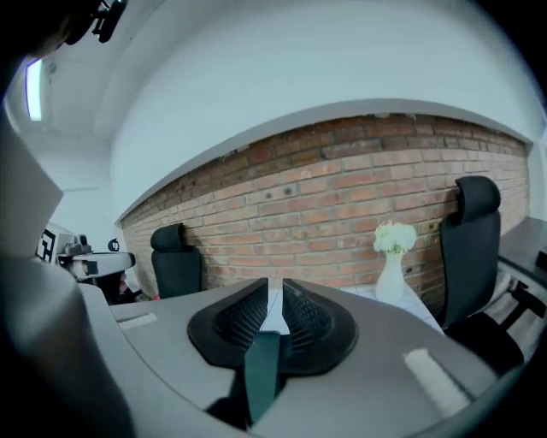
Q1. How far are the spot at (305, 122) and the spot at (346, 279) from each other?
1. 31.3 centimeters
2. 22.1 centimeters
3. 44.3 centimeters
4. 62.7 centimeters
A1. 4

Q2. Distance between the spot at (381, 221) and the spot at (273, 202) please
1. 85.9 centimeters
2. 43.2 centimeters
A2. 2

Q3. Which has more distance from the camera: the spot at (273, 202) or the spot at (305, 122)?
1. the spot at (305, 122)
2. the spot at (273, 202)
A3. 2

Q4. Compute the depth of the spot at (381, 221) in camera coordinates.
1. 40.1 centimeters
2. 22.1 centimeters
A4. 1

